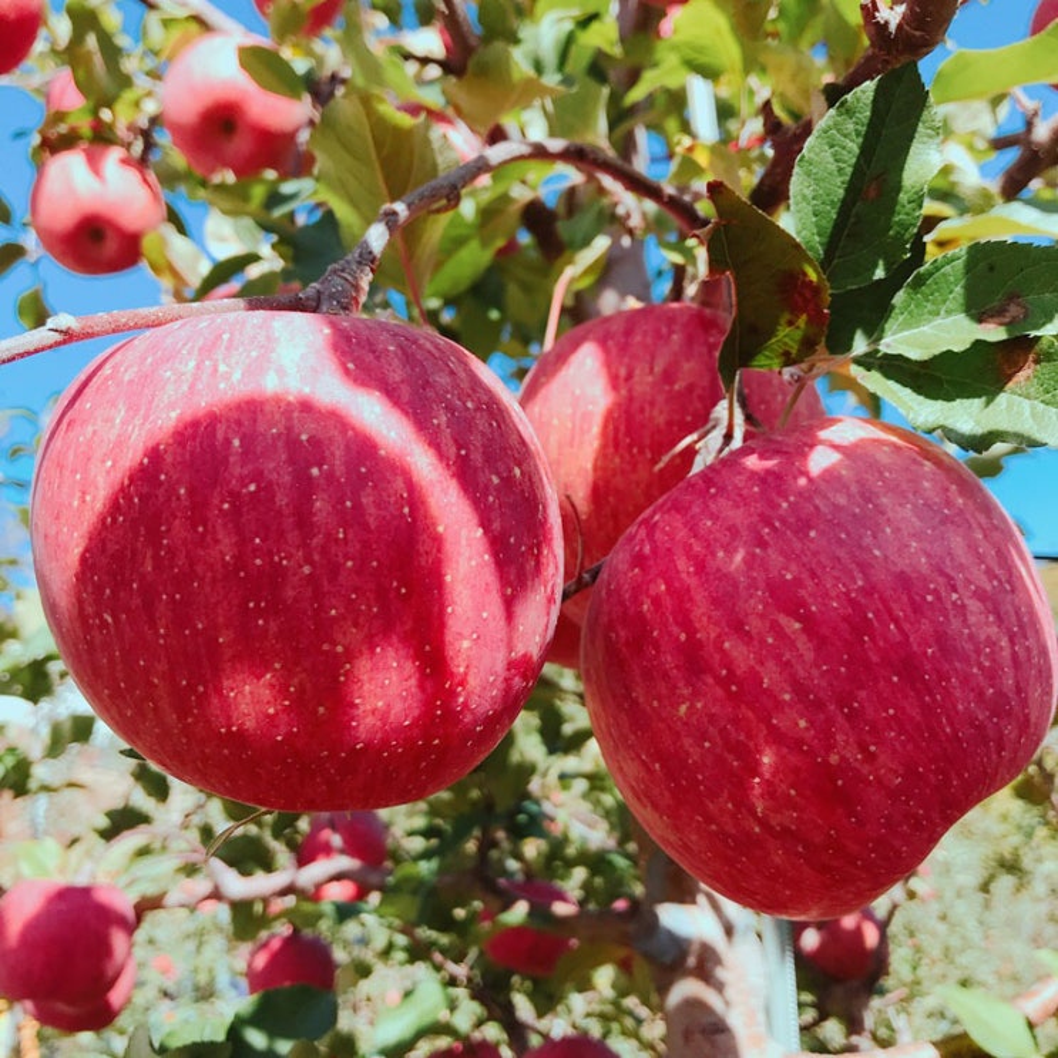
1. Tell me which of the apple on branch at (299, 556) and the green leaf at (867, 180) sits nearer to the lens.
the apple on branch
2. Tell me which of pixel (316, 443) and the red-tinged leaf at (765, 288) sits nearer to the lens.
pixel (316, 443)
3. Estimate the distance that separates the green leaf at (867, 180) and the apple on branch at (299, 556).
13.4 cm
4. How far off is pixel (716, 547) from whoever took this picture?
28.5 cm
5. How much distance separates the camera from pixel (241, 323)?
26.8 cm
6. Measure how far the red-tinged leaf at (765, 288) and pixel (241, 323) are from each other.
10.1 cm
7. Where along the depth axis is pixel (195, 571), counting from the camera?
25.0 cm
